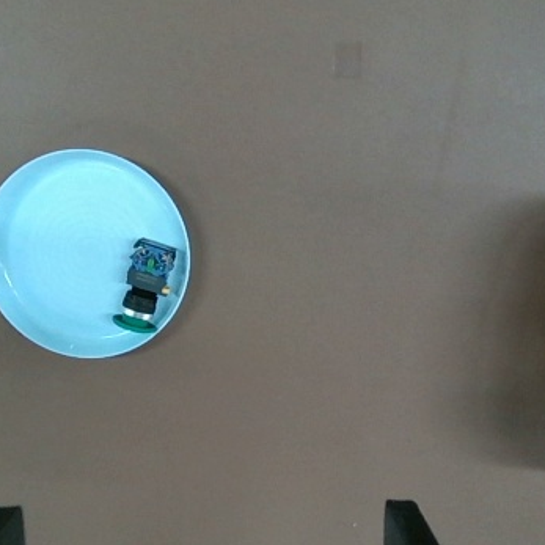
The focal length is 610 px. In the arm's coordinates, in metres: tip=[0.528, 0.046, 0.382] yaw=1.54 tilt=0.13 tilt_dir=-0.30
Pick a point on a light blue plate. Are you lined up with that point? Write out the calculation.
Light blue plate: at (65, 220)
Spot straight below the gripper: (249, 263)
Gap right in the image ≈ -0.161 m
Gap up in the image ≈ 0.040 m
Image right, in the arm's axes = (cos(yaw), sin(yaw)) = (cos(1.54), sin(1.54)) = (0.031, 1.000)
Image up, in the arm's axes = (-sin(yaw), cos(yaw)) = (-1.000, 0.031)
Move = gap right · image right + gap up · image up = -0.161 · (0.031, 1.000) + 0.040 · (-1.000, 0.031) = (-0.045, -0.160) m
Target = tip + move = (0.528, 0.046) + (-0.045, -0.160) = (0.483, -0.114) m
Length of the move = √((-0.045)² + (-0.160)²) = 0.166 m
Lined up (within 0.02 m)? 0.166 ≥ 0.02, so no
